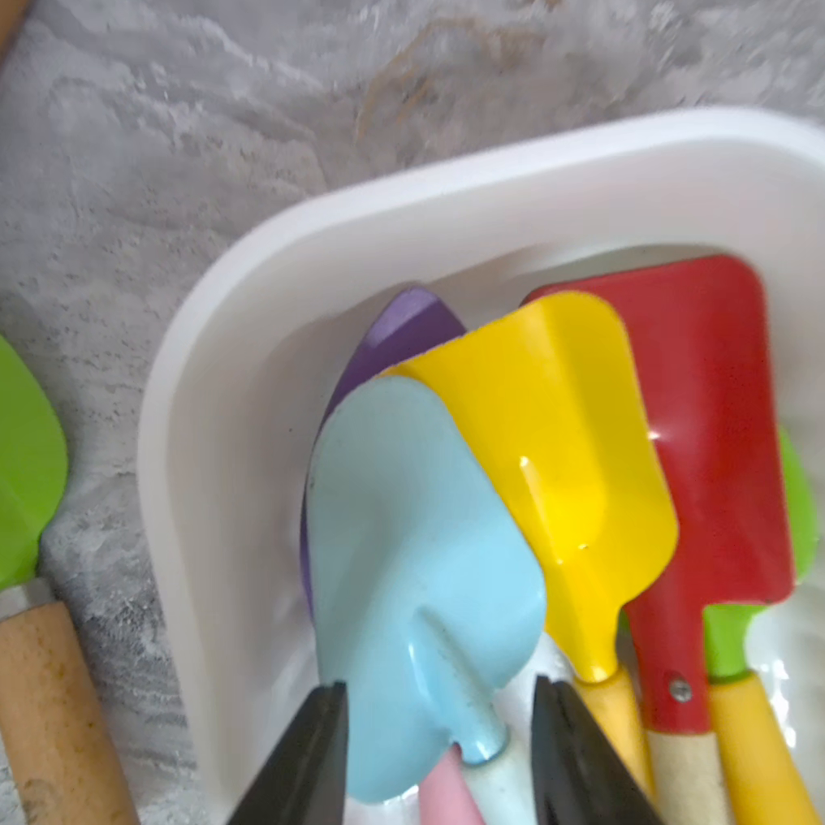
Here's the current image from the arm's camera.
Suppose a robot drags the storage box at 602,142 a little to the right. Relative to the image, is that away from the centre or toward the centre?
away from the centre
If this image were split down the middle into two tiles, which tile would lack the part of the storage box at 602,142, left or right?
left
